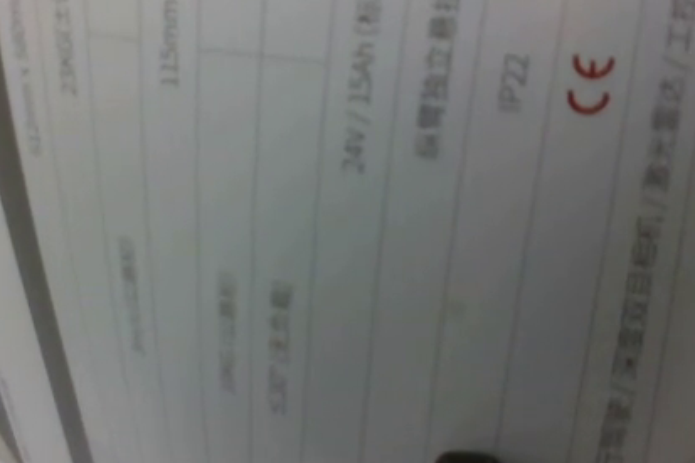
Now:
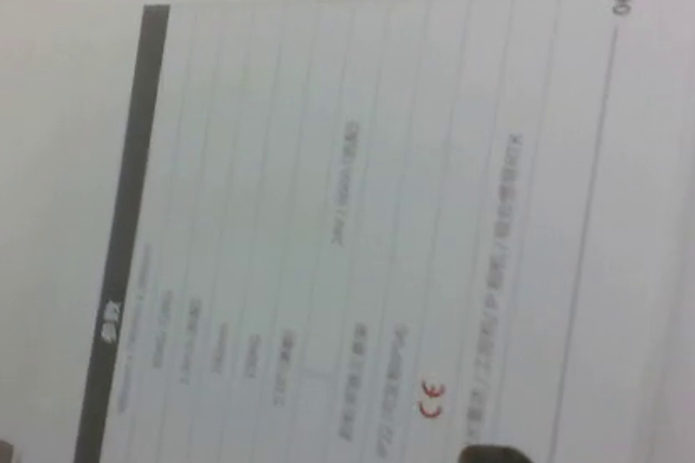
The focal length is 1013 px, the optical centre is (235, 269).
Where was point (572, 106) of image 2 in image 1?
out of view
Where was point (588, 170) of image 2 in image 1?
out of view
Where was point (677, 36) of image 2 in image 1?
out of view
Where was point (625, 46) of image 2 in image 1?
out of view
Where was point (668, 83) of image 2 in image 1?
out of view
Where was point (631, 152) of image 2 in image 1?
out of view
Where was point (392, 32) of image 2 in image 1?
out of view
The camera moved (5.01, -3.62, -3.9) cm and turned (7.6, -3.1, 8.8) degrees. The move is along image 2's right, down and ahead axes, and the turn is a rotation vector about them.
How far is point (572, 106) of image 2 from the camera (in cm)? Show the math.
In image 1: out of view, so can't triangulate
Depth ≈ 18.3 cm
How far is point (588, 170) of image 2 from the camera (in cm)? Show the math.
In image 1: out of view, so can't triangulate
Depth ≈ 18.0 cm
